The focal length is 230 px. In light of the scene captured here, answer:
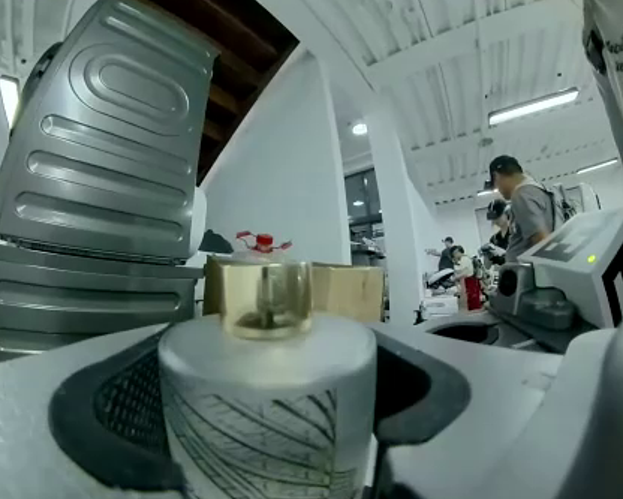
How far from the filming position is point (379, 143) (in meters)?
1.919

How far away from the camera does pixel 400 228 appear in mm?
1797

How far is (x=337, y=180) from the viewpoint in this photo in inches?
47.78

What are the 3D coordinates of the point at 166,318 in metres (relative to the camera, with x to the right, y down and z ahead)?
(-0.335, 0.177, 0.465)

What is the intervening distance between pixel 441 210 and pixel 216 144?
20.932 ft

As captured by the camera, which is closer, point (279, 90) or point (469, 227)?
point (279, 90)

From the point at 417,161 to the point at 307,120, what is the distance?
8.915 feet

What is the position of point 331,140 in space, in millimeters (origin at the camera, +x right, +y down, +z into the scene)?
(135, -627, 1228)

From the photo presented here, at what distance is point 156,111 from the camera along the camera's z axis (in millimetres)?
432

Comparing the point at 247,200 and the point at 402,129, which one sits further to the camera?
the point at 402,129

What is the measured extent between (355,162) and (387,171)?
13.831ft

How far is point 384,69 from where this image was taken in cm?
159.4

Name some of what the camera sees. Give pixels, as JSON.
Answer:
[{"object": "gold-capped bottle", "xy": [265, 429]}]

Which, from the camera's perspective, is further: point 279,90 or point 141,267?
point 279,90

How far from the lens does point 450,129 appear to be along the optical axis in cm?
264.5

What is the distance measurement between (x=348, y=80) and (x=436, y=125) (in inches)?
66.38

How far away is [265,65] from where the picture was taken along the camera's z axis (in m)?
1.323

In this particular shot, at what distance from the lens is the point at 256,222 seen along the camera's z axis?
1.493m
